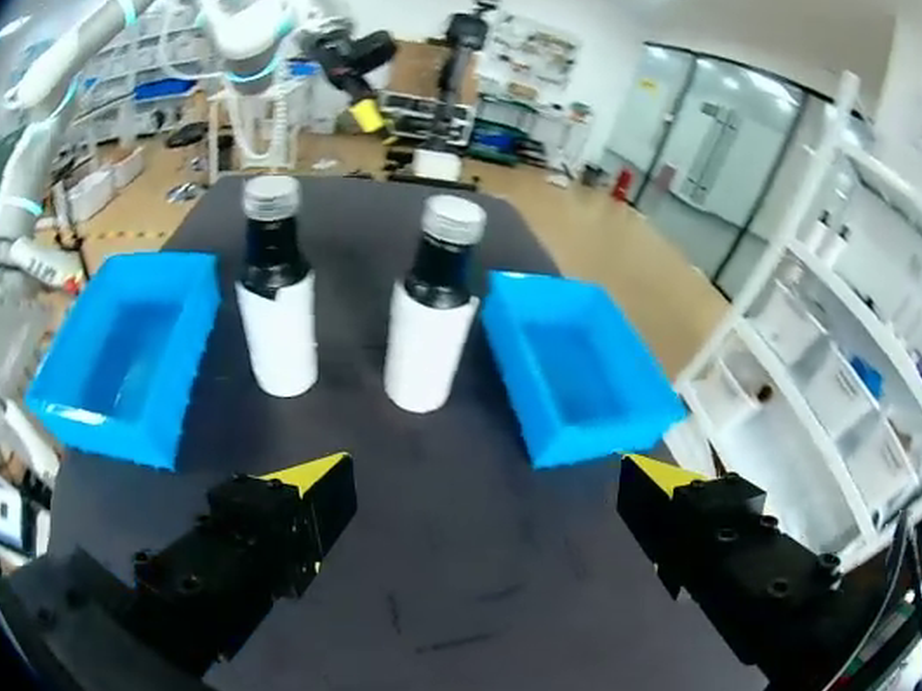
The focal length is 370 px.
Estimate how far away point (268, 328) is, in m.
0.243
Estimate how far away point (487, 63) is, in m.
3.503
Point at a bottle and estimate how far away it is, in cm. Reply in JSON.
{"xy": [273, 286], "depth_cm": 22.4}
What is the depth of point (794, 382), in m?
1.041
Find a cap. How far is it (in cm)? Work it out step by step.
Position in the image: (451, 220)
Endpoints: (423, 212), (484, 227)
Size in the image = sqrt((484 - 423)^2 + (227 - 212)^2) = 63 px
Physical size: about 4.3 cm
Depth = focal length * physical size / size in the image = 370 * 4.3 / 63 = 25.3 cm
